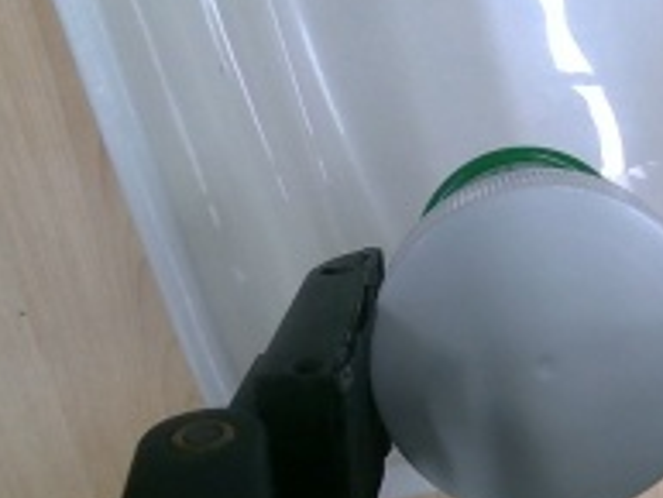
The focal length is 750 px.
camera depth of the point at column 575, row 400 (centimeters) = 8.4
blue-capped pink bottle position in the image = not in the image
